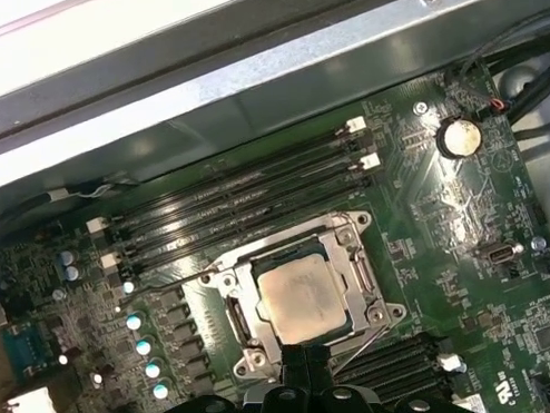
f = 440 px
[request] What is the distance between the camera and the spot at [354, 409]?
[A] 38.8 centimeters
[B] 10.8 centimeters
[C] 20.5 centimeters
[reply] B
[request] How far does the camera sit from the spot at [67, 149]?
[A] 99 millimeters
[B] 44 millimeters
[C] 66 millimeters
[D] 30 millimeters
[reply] A
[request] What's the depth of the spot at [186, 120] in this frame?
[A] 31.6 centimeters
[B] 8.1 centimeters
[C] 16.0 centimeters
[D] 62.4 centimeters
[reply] C
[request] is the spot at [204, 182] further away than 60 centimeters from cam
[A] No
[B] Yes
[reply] A
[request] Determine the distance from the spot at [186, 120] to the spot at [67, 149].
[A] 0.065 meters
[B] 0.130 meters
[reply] A
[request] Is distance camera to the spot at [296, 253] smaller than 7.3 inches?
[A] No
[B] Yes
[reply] A
